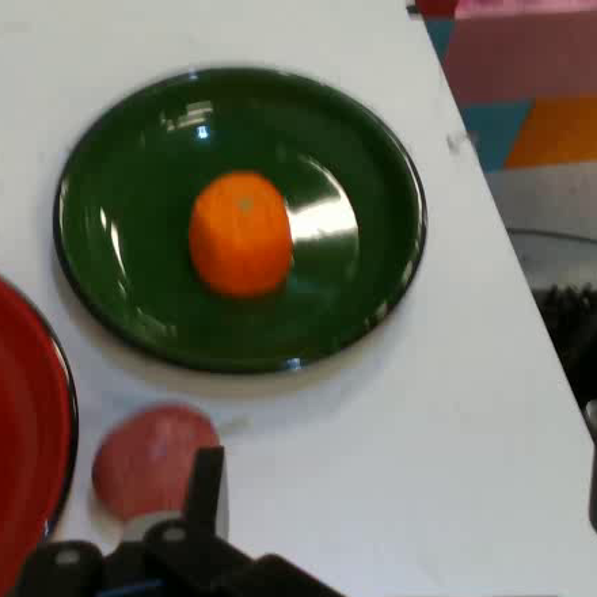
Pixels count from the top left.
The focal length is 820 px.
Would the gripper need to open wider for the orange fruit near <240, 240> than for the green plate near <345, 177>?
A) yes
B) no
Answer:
B
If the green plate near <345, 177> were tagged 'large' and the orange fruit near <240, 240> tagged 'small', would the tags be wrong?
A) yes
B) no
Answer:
B
